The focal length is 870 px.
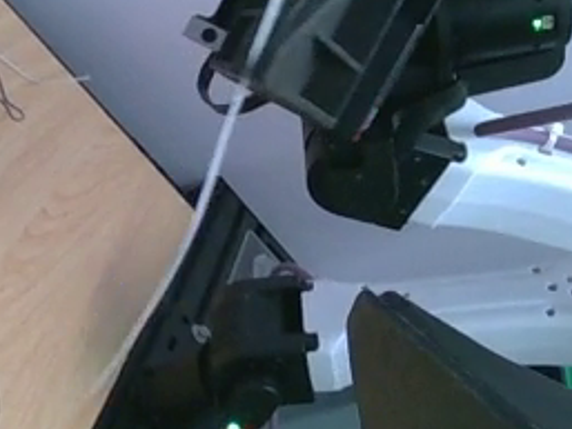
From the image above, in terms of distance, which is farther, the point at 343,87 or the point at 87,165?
the point at 87,165

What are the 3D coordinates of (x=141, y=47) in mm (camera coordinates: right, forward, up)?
(-144, 859, 166)

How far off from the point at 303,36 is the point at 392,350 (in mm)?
172

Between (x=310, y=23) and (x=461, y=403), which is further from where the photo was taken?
(x=310, y=23)

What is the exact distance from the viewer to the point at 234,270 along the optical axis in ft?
2.831

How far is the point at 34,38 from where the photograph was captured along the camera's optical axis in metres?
0.784

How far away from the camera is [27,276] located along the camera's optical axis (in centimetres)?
62.9

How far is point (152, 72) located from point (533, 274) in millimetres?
442

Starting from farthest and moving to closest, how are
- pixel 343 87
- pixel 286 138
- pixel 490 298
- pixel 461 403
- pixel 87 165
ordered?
pixel 286 138, pixel 87 165, pixel 490 298, pixel 343 87, pixel 461 403

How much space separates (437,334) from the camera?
4.80 inches

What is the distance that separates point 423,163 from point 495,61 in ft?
0.211

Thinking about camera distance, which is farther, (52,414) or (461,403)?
(52,414)

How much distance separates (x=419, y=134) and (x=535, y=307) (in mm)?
178

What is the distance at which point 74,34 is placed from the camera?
0.861m

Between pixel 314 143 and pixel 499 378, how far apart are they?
0.335m

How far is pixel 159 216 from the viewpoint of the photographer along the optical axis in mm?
807

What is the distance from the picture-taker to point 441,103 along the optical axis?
0.427 metres

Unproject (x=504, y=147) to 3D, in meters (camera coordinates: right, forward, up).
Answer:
(0.109, 0.475, 0.034)

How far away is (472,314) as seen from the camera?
0.572 m

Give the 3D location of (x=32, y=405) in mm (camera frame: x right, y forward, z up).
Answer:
(-172, 574, -131)

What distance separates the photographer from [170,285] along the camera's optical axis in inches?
30.21

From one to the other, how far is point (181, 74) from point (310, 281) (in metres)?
0.336

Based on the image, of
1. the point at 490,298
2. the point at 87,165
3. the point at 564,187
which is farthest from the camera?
the point at 87,165
